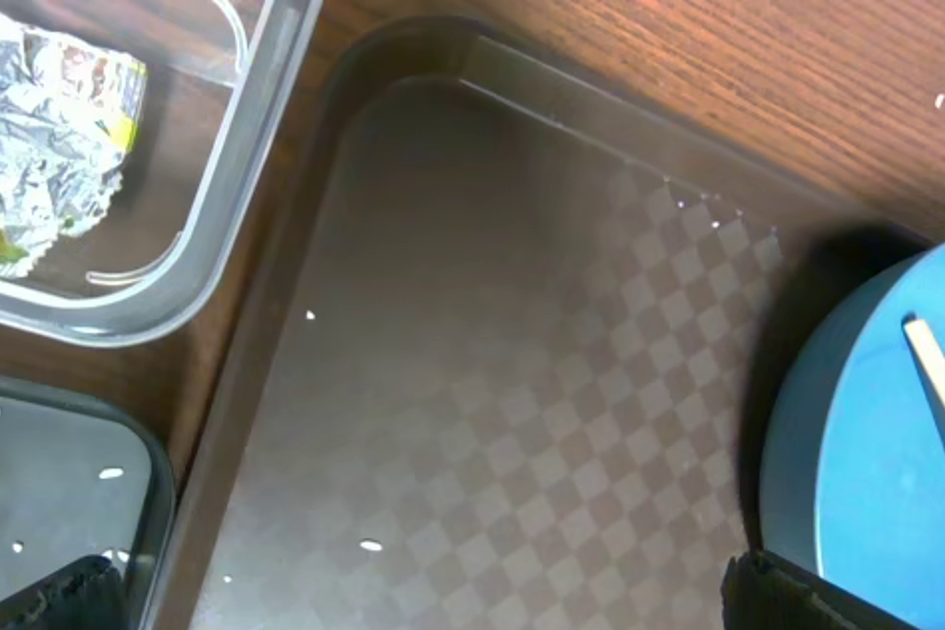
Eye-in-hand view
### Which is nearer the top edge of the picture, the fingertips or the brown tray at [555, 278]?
The brown tray at [555, 278]

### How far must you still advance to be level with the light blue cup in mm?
141 millimeters

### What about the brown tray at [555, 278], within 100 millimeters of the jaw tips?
No

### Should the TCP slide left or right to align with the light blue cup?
Right

